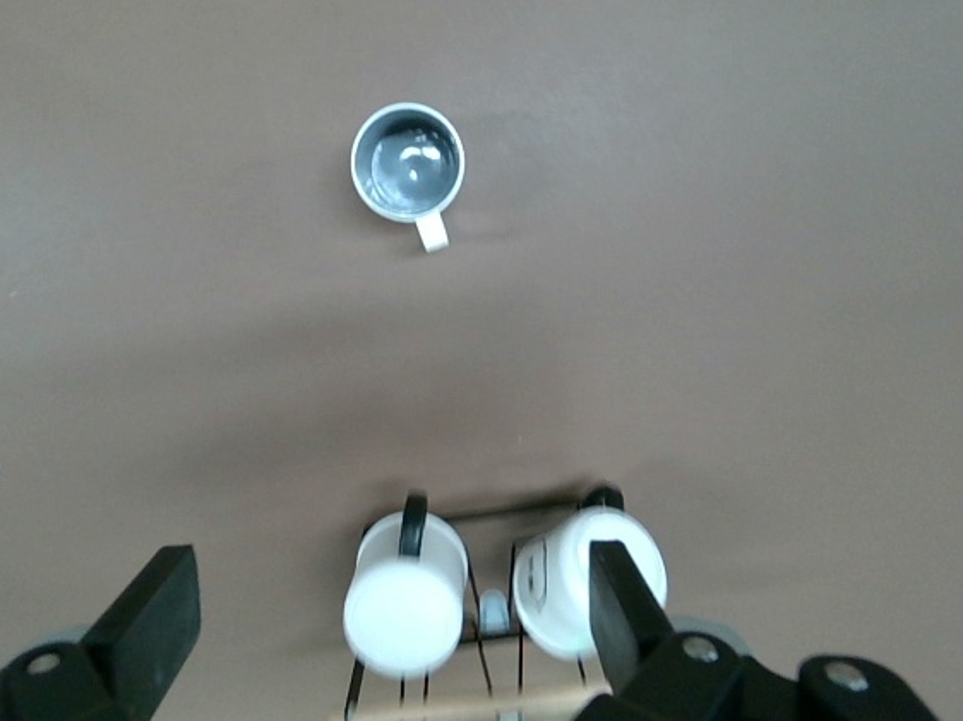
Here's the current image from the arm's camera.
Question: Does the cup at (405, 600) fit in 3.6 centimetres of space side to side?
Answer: nope

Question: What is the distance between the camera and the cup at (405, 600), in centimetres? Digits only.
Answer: 47.1

